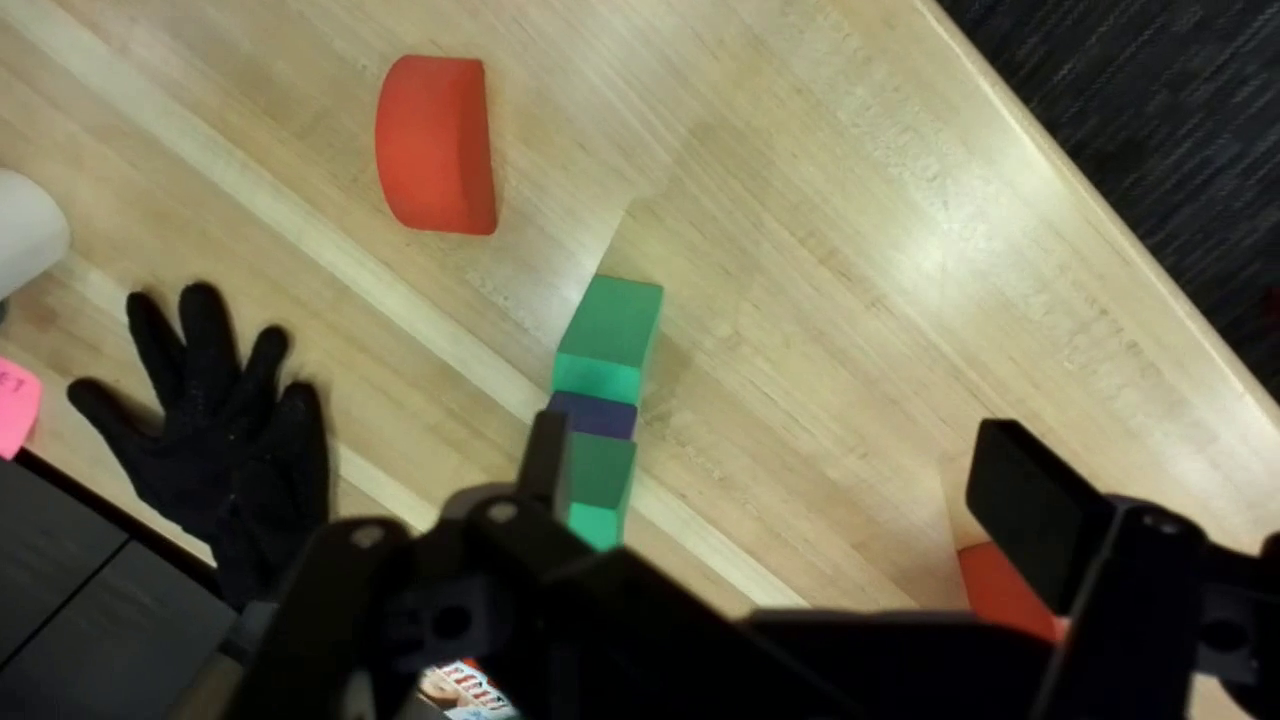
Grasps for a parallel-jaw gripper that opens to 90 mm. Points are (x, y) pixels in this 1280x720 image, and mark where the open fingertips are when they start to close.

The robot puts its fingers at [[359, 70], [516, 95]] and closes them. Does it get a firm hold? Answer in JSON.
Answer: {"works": true}

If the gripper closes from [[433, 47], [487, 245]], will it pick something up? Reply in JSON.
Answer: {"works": true}

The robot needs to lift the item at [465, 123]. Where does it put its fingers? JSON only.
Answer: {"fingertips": [[362, 64], [520, 209]]}

